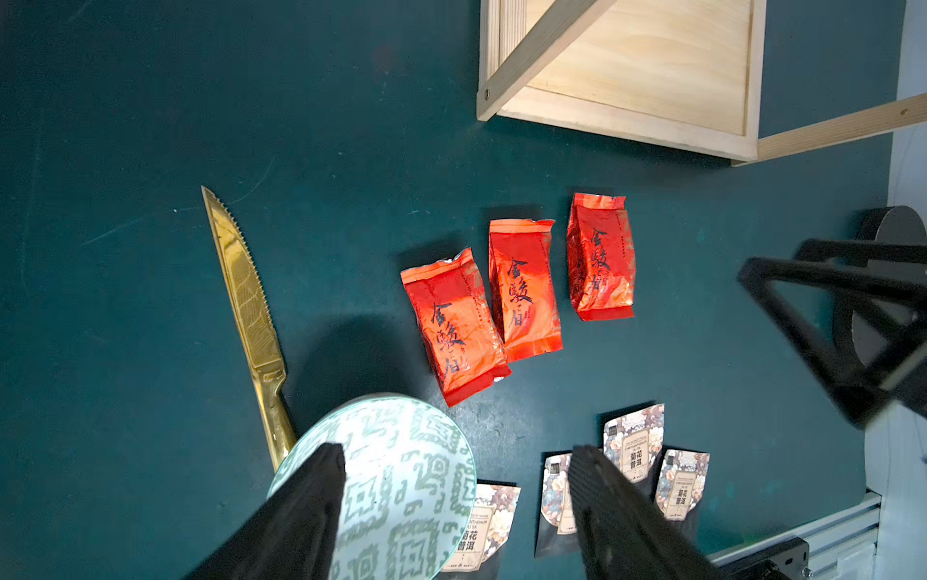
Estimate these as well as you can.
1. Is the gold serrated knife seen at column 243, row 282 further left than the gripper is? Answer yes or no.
Yes
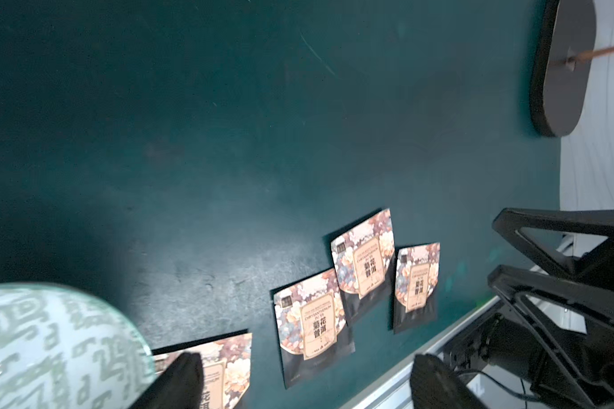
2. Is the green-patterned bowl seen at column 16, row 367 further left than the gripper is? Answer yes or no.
Yes
